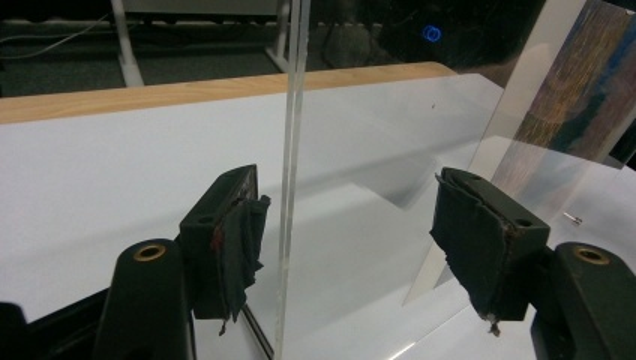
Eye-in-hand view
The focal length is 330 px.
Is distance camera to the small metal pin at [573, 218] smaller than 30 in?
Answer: yes
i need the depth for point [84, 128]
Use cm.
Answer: 28.4 cm
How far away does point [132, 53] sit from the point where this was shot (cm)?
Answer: 163.5 cm
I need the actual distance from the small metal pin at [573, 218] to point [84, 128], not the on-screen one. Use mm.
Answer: 477 mm
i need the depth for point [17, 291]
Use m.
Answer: 0.180 m
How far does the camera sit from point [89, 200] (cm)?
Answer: 23.2 cm
